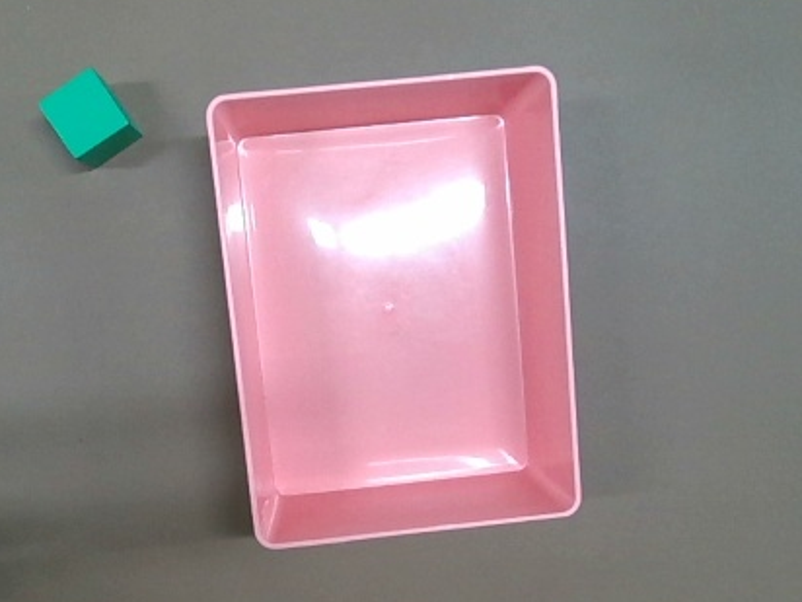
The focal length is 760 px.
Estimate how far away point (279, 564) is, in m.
0.654
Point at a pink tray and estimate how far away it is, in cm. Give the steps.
Position in the image: (396, 88)
Edges: (379, 82), (420, 532)
Apparent size = √((420 - 379)² + (532 - 82)²) = 452 px
Actual size ≈ 32.8 cm
Distance from the camera = focal length · actual size / apparent size = 760 · 32.8 / 452 = 55.2 cm
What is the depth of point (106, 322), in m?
0.620
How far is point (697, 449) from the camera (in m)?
0.651
